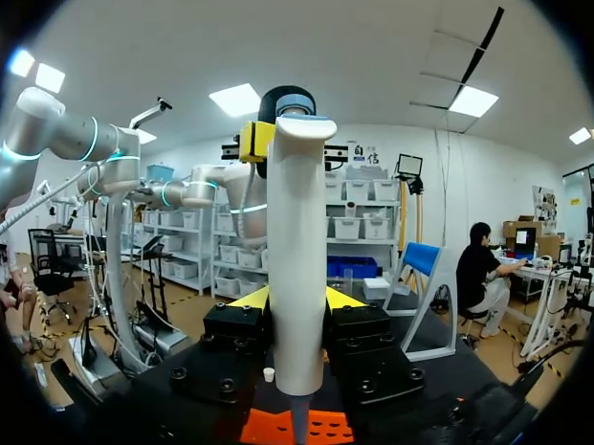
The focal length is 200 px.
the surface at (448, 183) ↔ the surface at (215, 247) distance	3.64 metres.
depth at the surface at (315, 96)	2.11 metres.
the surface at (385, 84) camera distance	1.69 metres.
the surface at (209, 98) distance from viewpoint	2.08 metres.
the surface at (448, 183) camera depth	2.30 metres.
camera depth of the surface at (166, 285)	2.69 metres.
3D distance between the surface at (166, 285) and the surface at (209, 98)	2.89 metres.
